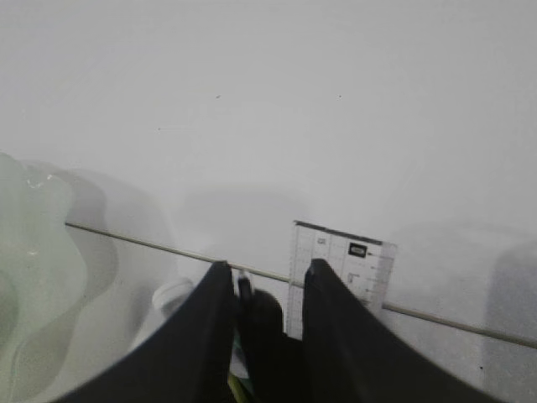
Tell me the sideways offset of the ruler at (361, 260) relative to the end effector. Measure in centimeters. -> right: 2.7 cm
